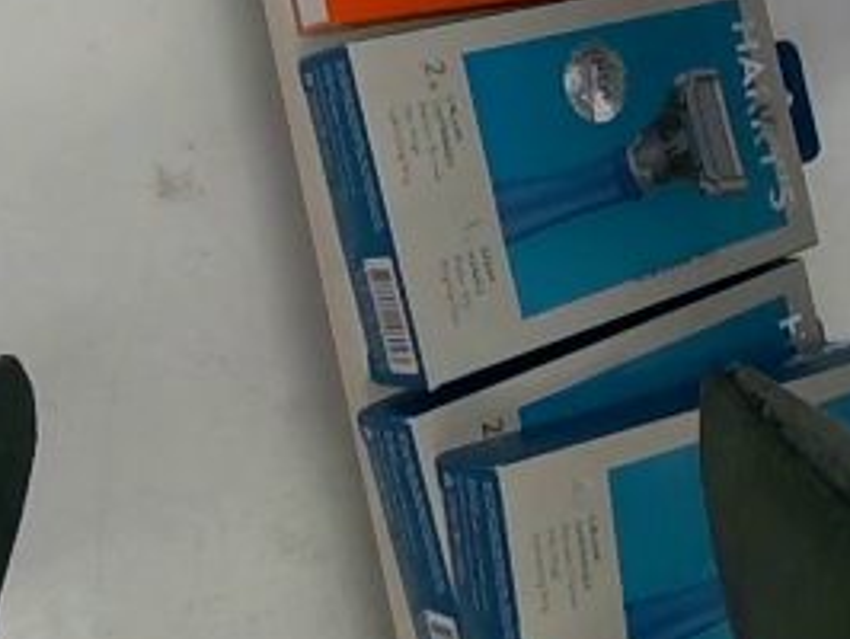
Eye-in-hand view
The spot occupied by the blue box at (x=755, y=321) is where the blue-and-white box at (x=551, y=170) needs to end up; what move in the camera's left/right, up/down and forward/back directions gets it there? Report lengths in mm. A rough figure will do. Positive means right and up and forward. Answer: 82, -54, 47
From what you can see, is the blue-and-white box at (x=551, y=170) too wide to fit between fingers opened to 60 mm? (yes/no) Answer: yes
